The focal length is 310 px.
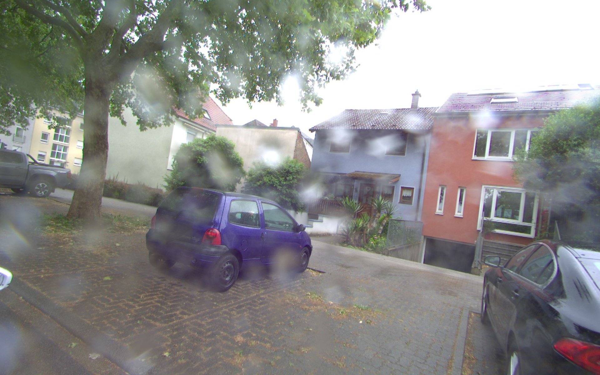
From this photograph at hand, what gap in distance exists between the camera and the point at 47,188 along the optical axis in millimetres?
13714

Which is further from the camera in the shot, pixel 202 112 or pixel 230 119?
pixel 230 119

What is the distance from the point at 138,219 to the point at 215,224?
6.55m

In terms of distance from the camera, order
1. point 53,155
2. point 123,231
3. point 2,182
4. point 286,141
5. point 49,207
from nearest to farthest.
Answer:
point 123,231 → point 49,207 → point 2,182 → point 286,141 → point 53,155

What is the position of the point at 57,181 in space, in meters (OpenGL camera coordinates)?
(-11.00, 0.61, -13.91)

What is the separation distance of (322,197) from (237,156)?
566cm

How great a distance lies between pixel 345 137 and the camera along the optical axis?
18.9 meters

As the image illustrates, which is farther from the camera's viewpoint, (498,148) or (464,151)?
(498,148)

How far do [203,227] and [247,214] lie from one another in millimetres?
980

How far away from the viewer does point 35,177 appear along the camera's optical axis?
43.6 ft

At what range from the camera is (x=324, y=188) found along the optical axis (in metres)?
20.3

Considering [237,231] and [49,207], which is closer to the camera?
[237,231]

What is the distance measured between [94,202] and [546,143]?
12935mm

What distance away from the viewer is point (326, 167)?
62.7 ft

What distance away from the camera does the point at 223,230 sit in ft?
14.6

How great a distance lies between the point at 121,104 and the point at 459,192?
15.7m

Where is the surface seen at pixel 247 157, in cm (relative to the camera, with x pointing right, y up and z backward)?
(-392, 270, -2267)

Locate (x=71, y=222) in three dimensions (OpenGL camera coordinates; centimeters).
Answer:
(-544, -61, -730)

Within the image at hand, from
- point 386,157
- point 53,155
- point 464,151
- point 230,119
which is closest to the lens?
point 464,151

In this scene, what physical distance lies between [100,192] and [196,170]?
9.76 m

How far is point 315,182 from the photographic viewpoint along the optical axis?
1984 cm

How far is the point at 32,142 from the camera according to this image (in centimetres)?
4299

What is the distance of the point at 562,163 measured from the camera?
9157mm
